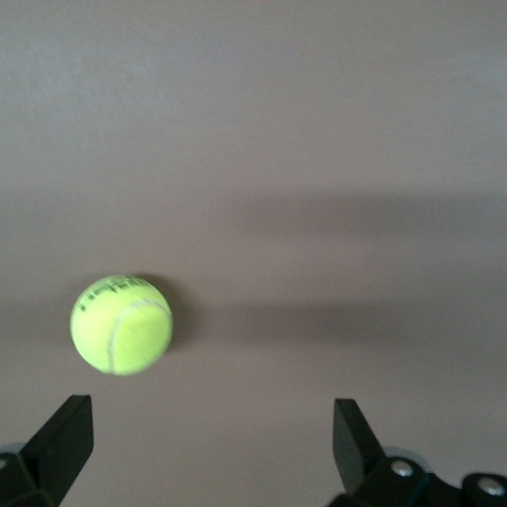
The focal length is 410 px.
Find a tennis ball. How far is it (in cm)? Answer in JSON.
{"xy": [120, 319], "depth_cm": 27.9}
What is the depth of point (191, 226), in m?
0.314
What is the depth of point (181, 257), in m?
0.321
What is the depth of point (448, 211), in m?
0.308
